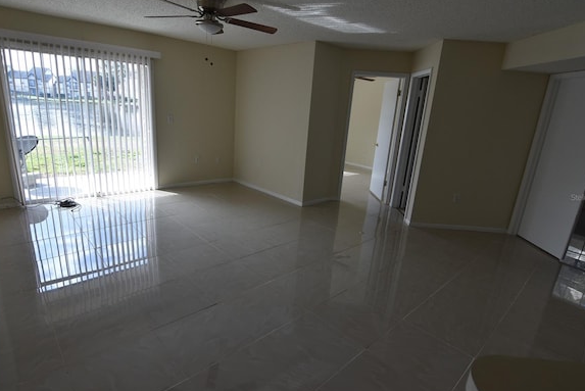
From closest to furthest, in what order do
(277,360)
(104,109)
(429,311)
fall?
(277,360) < (429,311) < (104,109)

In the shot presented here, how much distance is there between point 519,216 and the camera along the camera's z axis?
175 inches

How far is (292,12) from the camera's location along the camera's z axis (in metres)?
3.27

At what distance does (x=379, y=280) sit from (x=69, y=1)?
4155 millimetres

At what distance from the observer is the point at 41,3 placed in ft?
11.1

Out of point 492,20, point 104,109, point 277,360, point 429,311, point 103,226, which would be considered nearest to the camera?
point 277,360

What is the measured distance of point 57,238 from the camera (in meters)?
3.32

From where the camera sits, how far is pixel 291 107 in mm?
5009

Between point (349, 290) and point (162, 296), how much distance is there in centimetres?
152

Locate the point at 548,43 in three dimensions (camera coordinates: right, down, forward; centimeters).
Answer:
(258, -153, 338)

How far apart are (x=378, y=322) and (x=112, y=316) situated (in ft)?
6.17

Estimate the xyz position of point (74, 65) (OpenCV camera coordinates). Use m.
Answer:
(-2.85, -1.69, 4.13)

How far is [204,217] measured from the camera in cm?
424

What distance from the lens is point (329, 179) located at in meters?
5.43

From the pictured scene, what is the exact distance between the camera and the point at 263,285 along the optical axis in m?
2.75

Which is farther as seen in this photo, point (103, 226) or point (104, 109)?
point (104, 109)

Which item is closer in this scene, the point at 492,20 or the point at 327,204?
the point at 492,20

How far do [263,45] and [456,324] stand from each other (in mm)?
4598

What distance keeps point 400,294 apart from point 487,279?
1046mm

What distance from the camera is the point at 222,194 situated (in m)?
5.44

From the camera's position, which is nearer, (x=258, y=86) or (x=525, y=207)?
(x=525, y=207)

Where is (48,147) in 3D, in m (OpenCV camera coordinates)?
(-3.21, -0.63, 4.15)

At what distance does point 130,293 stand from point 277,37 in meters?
3.70
